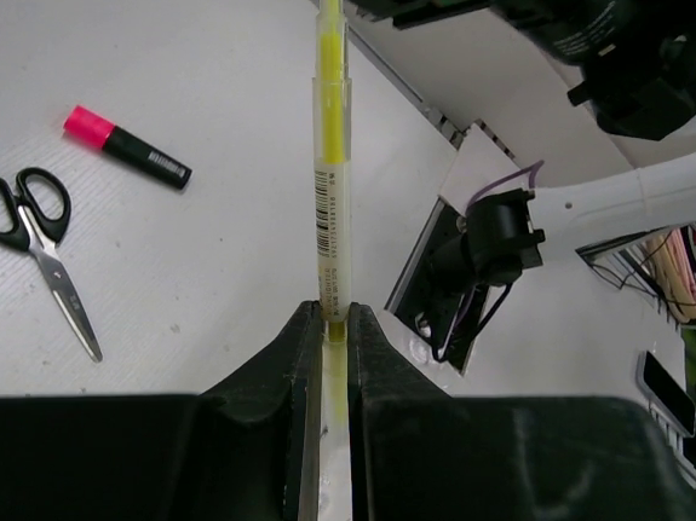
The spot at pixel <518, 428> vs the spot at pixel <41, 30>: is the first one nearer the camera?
Yes
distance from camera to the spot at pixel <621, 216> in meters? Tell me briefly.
I'd say 0.428 metres.
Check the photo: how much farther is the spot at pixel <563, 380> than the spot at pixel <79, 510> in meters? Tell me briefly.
The spot at pixel <563, 380> is 0.624 metres farther back.
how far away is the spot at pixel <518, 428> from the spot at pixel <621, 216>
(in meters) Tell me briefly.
The distance is about 0.466 metres.
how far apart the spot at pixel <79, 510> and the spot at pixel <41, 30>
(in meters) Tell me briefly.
Best guess: 0.512 metres.
